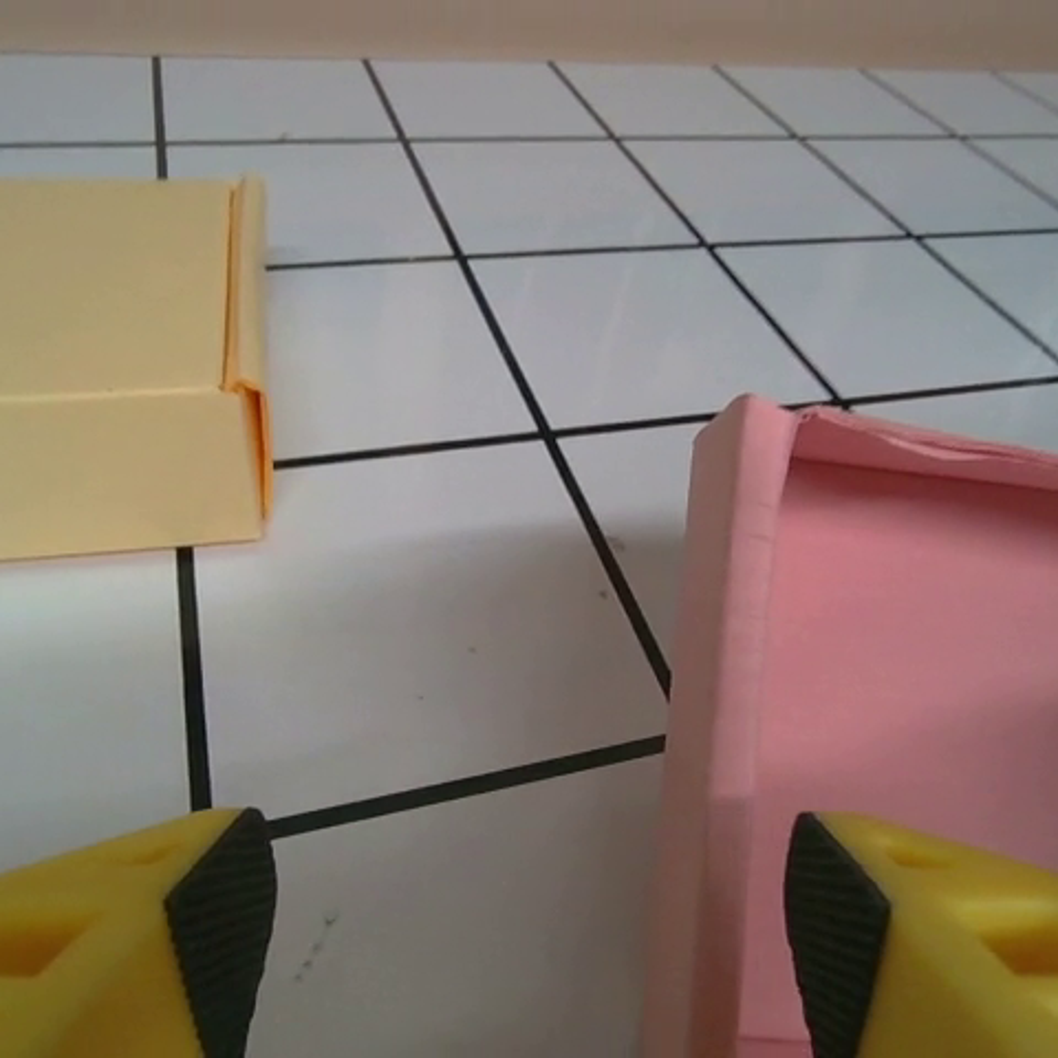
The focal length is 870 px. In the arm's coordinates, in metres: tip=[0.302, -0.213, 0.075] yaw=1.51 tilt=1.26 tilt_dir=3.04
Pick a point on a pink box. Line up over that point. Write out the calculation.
Pink box: pixel (962, 640)
Going straight down, the gripper lands at: (470, 1041)
Offset right in the image ~ 0.082 m
Offset up in the image ~ 0.056 m
Image right, in the arm's axes = (cos(yaw), sin(yaw)) = (cos(1.51), sin(1.51)) = (0.061, 0.998)
Image up, in the arm's axes = (-sin(yaw), cos(yaw)) = (-0.998, 0.061)
Move = offset right * image right + offset up * image up = 0.082 * (0.061, 0.998) + 0.056 * (-0.998, 0.061) = (-0.051, 0.085) m
Goal = tip + move = (0.302, -0.213) + (-0.051, 0.085) = (0.251, -0.128) m
Distance to move = sqrt((-0.051)**2 + 0.085**2) = 0.099 m
Lined up to begin with (within 0.02 m)? 0.099 >= 0.02, so no
